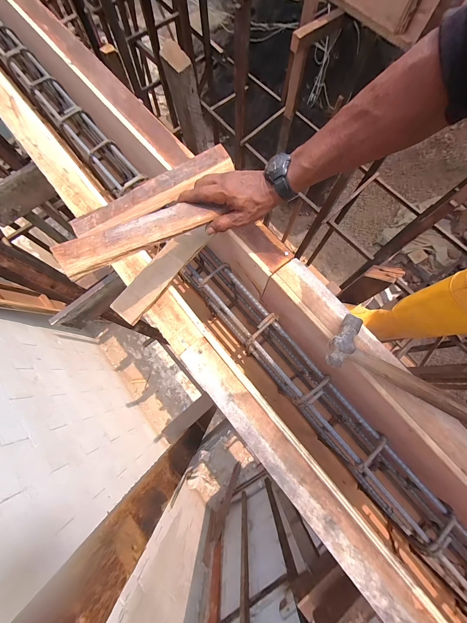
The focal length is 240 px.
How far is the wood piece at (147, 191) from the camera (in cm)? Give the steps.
Edges: (75, 235), (229, 156)
Real size ≈ 35.8 cm
Size in pixels = √((229 - 75)² + (235 - 156)²) = 173 px
Distance from the camera = focal length × real size / size in pixels = 240 × 35.8 / 173 = 49.7 cm
